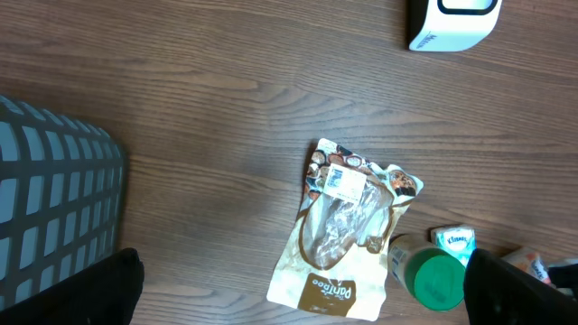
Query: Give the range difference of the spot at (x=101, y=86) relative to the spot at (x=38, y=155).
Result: 17.9 cm
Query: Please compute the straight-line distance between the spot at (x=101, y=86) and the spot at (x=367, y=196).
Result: 36.8 cm
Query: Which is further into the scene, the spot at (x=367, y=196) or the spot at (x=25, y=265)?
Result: the spot at (x=367, y=196)
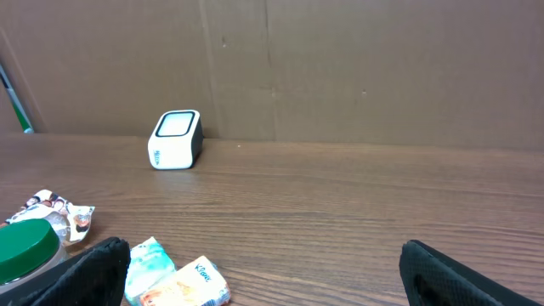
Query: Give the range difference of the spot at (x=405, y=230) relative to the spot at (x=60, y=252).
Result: 6.7 cm
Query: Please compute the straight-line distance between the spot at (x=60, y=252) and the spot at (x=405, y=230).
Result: 40.2 cm
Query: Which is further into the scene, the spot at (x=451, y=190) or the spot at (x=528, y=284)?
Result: the spot at (x=451, y=190)
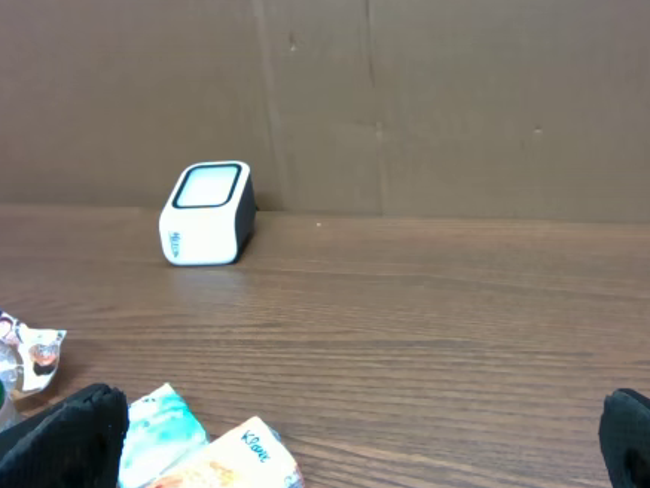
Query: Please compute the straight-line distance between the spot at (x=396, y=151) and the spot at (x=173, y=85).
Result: 32.6 cm
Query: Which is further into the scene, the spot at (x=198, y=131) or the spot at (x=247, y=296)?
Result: the spot at (x=198, y=131)
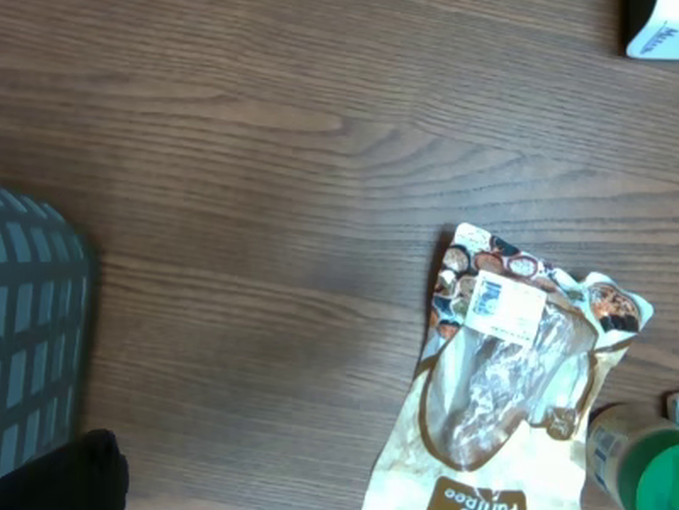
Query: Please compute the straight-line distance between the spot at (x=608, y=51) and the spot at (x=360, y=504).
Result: 37.5 cm
